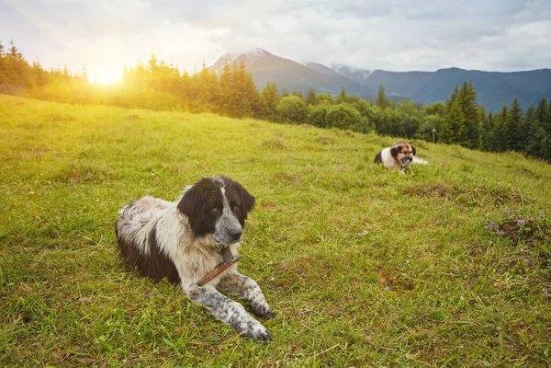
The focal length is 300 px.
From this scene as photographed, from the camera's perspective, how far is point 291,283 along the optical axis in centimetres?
387

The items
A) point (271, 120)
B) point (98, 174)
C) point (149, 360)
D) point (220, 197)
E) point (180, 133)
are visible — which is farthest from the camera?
point (271, 120)

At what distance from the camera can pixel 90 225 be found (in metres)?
5.07

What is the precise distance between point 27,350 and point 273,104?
56974 millimetres

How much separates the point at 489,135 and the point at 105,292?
7078 cm

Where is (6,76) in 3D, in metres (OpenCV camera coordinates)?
(-38.91, -15.50, 43.41)

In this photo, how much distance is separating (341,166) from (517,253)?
243 inches

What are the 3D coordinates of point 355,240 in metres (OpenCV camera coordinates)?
(1.29, 0.90, 4.80)

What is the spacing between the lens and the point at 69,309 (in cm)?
313

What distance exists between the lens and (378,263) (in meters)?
4.12

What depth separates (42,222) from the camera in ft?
16.4

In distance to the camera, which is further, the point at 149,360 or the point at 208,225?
the point at 208,225

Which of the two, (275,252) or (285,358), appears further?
(275,252)

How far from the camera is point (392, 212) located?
19.5 ft

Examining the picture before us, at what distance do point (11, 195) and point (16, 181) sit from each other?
991 millimetres

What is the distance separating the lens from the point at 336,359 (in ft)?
8.80

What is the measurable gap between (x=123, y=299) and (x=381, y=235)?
3.74m

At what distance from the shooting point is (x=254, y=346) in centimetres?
281

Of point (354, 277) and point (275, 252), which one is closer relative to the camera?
point (354, 277)

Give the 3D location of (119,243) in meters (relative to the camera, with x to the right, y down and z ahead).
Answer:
(-2.24, 0.85, 4.31)

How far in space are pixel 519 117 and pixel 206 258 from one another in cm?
6892

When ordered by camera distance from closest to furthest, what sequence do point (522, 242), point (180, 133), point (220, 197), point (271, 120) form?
point (220, 197)
point (522, 242)
point (180, 133)
point (271, 120)

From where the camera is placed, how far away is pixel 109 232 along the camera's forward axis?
4.95 m
